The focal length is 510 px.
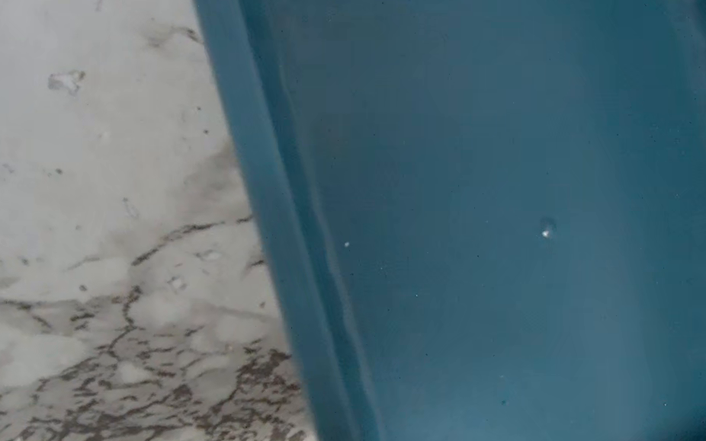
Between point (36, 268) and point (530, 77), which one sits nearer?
point (36, 268)

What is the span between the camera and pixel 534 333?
0.465 feet

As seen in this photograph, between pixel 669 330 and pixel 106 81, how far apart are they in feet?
0.56

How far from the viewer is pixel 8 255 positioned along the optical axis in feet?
0.42

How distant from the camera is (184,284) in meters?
0.13

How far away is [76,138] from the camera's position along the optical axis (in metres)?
0.13

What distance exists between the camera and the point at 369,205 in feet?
0.45

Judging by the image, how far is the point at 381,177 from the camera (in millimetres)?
138

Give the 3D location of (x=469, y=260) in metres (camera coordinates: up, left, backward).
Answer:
(-0.011, -0.033, -0.140)

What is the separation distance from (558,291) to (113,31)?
0.13 metres

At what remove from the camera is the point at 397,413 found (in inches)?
5.22

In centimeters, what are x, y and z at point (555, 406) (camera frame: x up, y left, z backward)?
(-5.1, -5.9, -14.1)

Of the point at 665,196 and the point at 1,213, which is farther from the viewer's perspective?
the point at 665,196

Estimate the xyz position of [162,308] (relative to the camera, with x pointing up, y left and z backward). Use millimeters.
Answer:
(-21, 47, -133)

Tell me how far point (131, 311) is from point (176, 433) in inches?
1.21

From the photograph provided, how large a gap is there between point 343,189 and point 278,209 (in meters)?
0.06

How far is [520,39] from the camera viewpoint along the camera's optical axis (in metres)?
0.15

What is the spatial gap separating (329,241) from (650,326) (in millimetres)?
103

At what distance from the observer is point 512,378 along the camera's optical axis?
139mm

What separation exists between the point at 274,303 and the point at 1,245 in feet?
0.21
